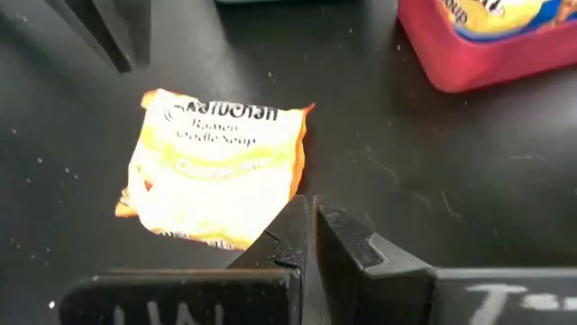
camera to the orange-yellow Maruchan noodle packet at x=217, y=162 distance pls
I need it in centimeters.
It's 21.6 cm away.
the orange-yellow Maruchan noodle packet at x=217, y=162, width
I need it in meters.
That'd be about 0.128 m.
